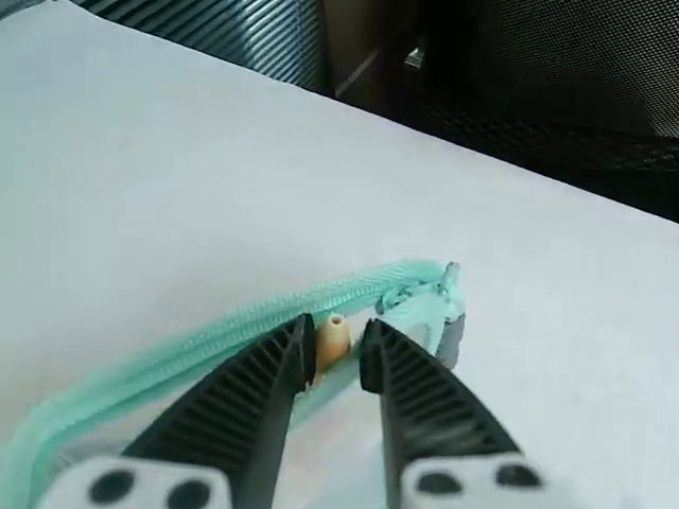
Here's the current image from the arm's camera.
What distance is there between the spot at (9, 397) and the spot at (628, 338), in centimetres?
41.6 cm
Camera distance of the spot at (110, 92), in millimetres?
463 mm
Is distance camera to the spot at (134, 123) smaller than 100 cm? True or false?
true
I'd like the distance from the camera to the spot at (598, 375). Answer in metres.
0.323 m
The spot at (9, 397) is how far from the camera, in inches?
12.0 in
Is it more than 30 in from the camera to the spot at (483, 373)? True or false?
false
